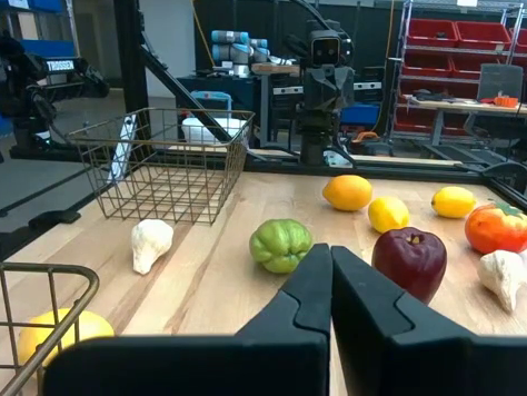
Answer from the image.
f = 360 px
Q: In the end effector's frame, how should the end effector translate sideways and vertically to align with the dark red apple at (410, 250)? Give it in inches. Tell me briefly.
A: You'd move 3.6in right and 4.2in down.
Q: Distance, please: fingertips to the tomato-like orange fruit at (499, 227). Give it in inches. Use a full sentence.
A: Right now, the tomato-like orange fruit at (499, 227) is 16.5in from the gripper tips.
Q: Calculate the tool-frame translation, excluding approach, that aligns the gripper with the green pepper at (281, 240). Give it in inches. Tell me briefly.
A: Shift 1.2in left and 4.9in down.
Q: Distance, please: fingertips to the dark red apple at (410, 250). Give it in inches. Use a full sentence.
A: Right now, the dark red apple at (410, 250) is 9.5in from the gripper tips.
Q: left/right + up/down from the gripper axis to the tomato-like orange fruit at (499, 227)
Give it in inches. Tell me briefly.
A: You'd move 9.5in right and 5.4in down.
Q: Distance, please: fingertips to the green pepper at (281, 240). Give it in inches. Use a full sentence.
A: Right now, the green pepper at (281, 240) is 11.1in from the gripper tips.
